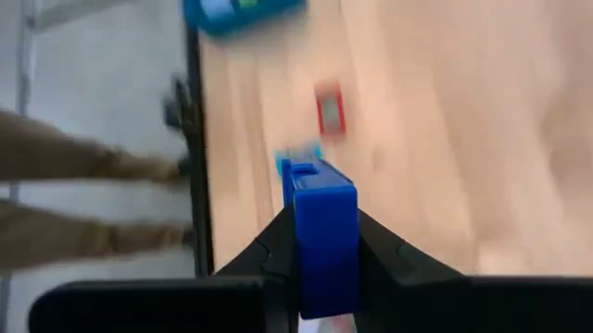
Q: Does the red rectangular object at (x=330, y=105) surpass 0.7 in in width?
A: Yes.
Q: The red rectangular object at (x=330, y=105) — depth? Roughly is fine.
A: Approximately 17 in.
